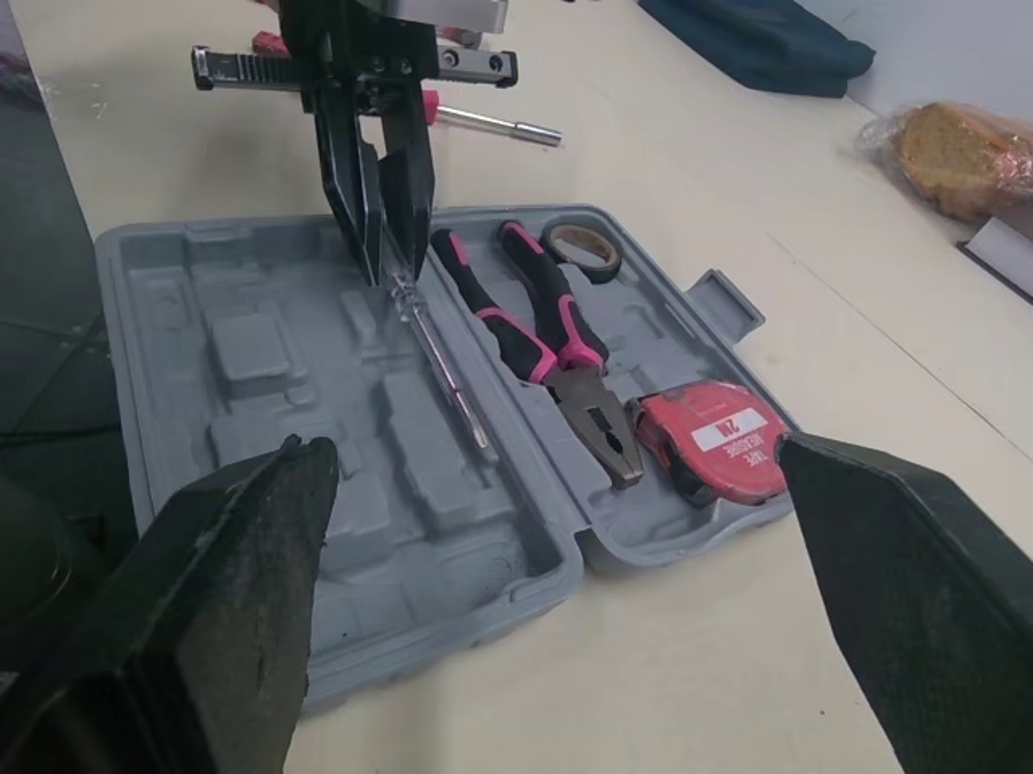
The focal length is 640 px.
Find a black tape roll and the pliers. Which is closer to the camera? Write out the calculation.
Black tape roll: at (560, 234), depth ≈ 34.8 cm
Pliers: at (565, 358), depth ≈ 27.4 cm
Depths: 27.4 < 34.8
Closer: pliers
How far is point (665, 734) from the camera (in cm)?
20.3
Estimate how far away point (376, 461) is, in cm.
22.4
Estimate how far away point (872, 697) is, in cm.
7.3
